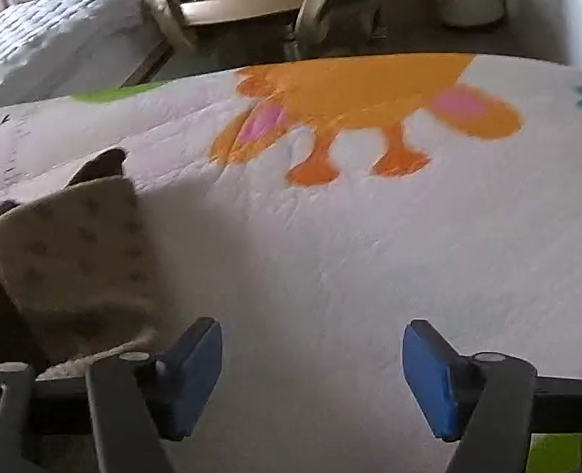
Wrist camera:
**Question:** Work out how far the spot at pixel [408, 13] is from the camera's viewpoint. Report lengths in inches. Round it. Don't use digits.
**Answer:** seventy-three inches

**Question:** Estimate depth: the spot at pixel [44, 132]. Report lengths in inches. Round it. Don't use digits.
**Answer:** seventeen inches

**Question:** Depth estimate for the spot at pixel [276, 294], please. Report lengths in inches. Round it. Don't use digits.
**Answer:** ten inches

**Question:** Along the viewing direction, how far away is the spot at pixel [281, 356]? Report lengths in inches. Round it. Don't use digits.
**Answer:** eight inches

